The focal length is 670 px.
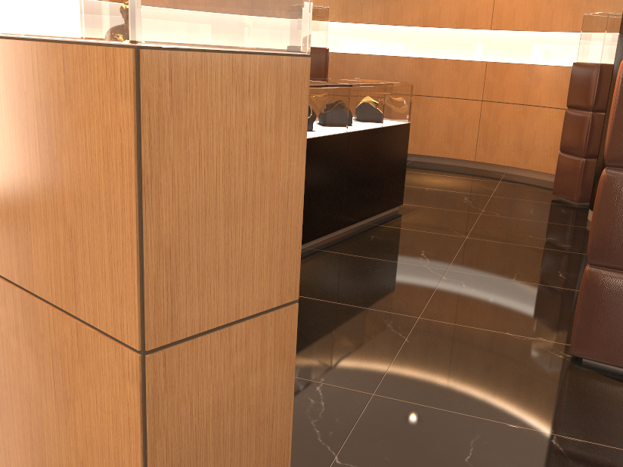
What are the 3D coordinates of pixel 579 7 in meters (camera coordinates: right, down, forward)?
(3.22, -2.71, 8.06)

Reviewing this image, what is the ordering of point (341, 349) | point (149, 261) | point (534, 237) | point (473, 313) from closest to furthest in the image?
point (149, 261) < point (341, 349) < point (473, 313) < point (534, 237)

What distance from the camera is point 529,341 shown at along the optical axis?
364cm

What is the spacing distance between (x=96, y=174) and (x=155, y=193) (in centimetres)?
13

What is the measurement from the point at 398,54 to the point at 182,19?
8696 mm

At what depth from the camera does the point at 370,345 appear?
348 centimetres

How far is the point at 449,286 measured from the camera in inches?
176

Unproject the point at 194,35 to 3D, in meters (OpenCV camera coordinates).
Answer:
(-0.19, -0.33, 1.11)

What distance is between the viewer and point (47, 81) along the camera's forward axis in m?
1.23

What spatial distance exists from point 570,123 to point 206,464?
6882 millimetres

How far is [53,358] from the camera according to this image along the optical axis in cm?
140

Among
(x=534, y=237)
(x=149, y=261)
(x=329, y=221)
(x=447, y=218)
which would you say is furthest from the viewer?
(x=447, y=218)

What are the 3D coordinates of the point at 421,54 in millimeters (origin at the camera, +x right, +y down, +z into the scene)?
(1527, -2488, 9319)

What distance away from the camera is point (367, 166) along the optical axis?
574 cm

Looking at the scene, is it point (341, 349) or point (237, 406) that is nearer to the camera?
point (237, 406)

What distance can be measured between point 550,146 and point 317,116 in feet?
15.7

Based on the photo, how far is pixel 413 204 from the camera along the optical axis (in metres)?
6.88

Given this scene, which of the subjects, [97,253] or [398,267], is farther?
[398,267]

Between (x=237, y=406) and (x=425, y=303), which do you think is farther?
(x=425, y=303)

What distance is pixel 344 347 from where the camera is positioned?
3.44 m

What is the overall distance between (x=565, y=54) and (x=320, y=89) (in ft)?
15.5

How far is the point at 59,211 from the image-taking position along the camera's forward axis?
1.28m

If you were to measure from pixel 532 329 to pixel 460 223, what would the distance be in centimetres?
247
